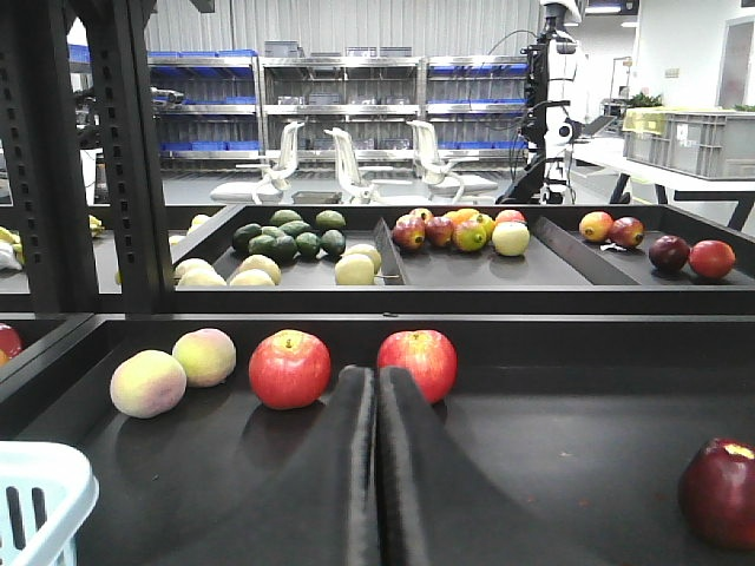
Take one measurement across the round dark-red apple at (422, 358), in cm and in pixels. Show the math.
Real size ≈ 9.5 cm
Endpoints: (390, 336), (455, 381)
Size in pixels = √((455 − 390)² + (381 − 336)²) = 79 px
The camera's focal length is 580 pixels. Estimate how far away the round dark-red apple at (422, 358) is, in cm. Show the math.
Depth = focal length × real size ÷ size in pixels = 580 × 9.5 ÷ 79 = 69.7 cm
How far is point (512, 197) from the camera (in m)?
2.496
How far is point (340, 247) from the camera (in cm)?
132.1
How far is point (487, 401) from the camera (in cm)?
72.7
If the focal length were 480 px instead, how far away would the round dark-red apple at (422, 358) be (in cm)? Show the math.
Depth = focal length × real size ÷ size in pixels = 480 × 9.5 ÷ 79 = 57.7 cm
